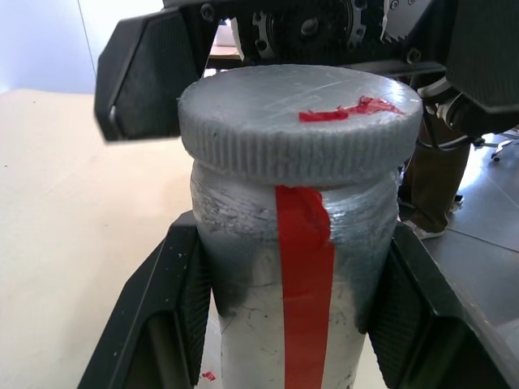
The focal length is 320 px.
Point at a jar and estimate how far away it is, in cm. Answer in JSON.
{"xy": [304, 268], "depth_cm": 6.1}
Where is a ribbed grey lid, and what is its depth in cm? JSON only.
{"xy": [299, 113], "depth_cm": 5.7}
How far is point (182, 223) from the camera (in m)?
0.078
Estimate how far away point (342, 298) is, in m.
0.067
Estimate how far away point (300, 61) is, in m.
0.109
